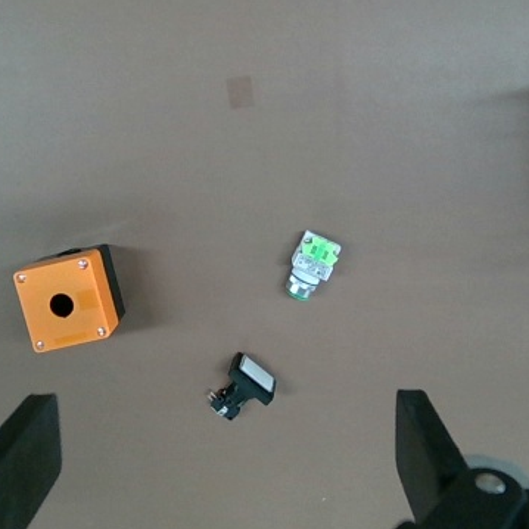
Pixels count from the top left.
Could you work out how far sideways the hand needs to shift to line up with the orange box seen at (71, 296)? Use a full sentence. The arm's lateral step to align the jaws with the orange box seen at (71, 296) is 16.5 cm to the left.
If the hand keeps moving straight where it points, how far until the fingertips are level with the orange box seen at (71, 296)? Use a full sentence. The axial distance from the jaws to the orange box seen at (71, 296) is 34.0 cm.
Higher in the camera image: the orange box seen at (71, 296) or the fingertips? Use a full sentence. The orange box seen at (71, 296) is higher in the camera image.
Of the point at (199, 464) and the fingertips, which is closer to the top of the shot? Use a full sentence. The fingertips are closer to the top edge than the point at (199, 464).
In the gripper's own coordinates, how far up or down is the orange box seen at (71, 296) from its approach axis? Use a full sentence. The up/down move of the end effector in its own frame that lines it up with the orange box seen at (71, 296) is 6.4 cm down.
